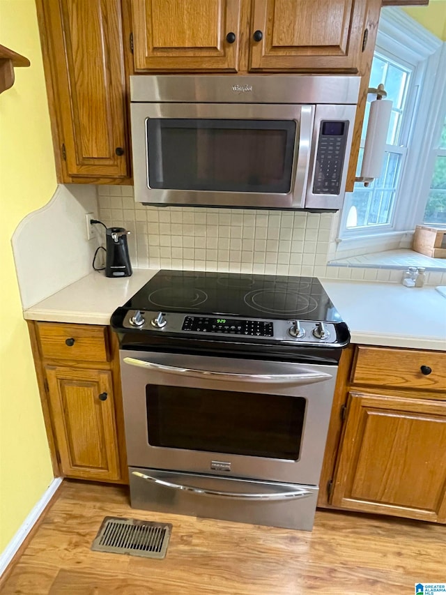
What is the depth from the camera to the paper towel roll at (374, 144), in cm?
140.2
